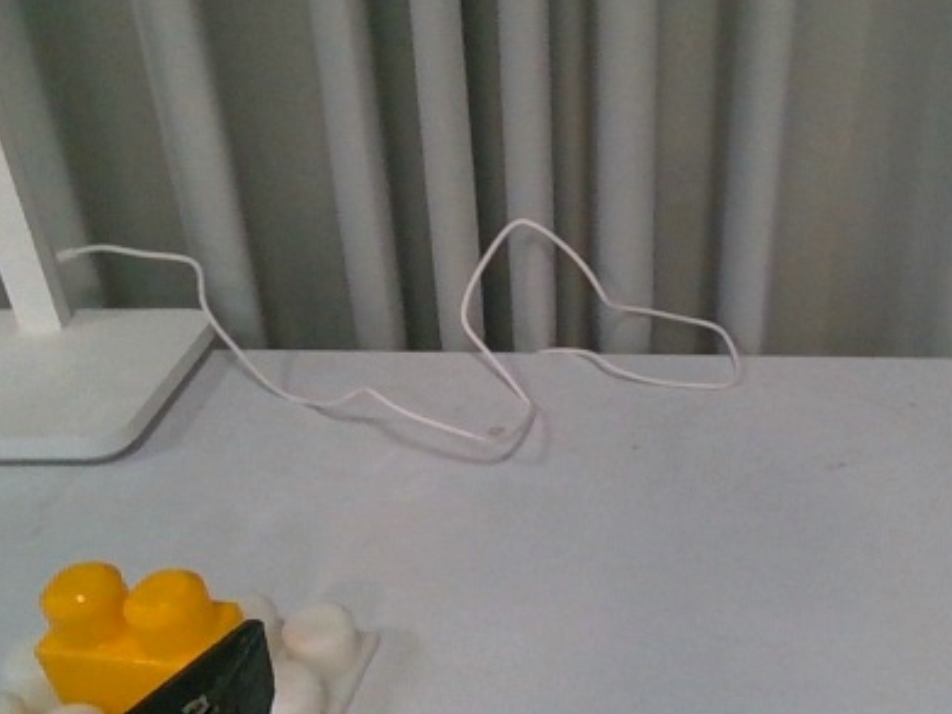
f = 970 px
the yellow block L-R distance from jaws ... Left by 15.2cm.
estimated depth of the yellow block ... 30.5cm.
